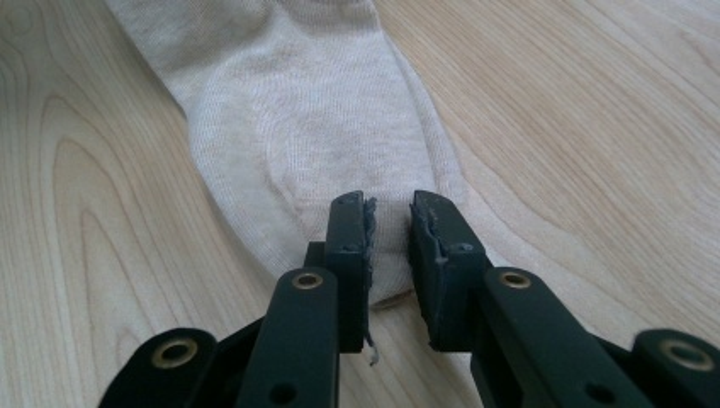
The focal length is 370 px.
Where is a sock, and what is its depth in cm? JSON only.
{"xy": [292, 84], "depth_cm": 13.1}
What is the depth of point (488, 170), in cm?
12.5
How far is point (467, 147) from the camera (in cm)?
12.9
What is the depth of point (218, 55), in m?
0.14
